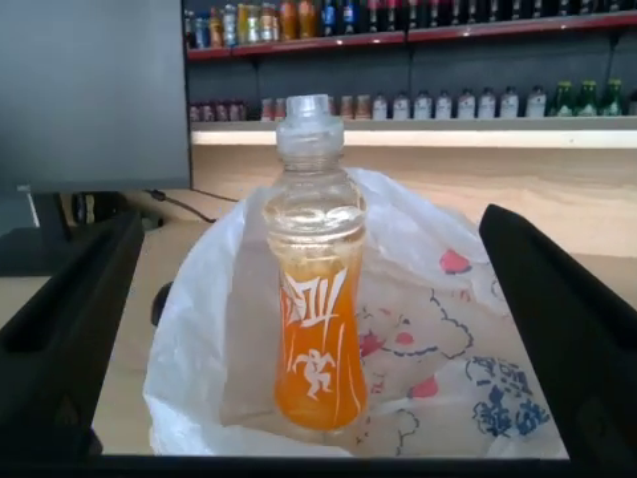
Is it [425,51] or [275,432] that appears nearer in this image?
[275,432]

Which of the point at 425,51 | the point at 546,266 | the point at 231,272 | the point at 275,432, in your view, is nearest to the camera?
the point at 546,266

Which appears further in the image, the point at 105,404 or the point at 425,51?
the point at 425,51

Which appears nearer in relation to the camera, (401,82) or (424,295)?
(424,295)

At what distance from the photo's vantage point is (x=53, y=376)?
0.068 metres

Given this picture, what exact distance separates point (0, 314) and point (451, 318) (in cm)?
51.9

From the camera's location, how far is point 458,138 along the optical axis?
0.517m

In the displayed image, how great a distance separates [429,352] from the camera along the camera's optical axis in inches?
15.28

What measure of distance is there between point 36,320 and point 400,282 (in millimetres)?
365

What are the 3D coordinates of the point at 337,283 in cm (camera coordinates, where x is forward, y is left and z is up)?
(26.1, -1.1, -2.7)

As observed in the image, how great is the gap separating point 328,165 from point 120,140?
0.480 m

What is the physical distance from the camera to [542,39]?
1.690 meters

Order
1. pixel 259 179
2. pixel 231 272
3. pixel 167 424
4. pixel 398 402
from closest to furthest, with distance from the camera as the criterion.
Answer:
pixel 167 424
pixel 231 272
pixel 398 402
pixel 259 179

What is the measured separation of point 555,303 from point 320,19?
193.1cm

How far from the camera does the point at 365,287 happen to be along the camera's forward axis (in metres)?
0.414

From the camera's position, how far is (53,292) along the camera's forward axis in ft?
0.260

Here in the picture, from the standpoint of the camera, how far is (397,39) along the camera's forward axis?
168.3cm

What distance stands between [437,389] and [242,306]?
177 millimetres

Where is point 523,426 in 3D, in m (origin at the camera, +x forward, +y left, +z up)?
(0.318, -0.145, -0.134)

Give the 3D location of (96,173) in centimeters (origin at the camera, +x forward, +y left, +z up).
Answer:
(62.6, 33.5, 9.9)

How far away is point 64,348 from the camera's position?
2.81 inches

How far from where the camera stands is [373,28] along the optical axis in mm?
1733

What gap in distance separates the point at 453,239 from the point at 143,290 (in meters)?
0.382
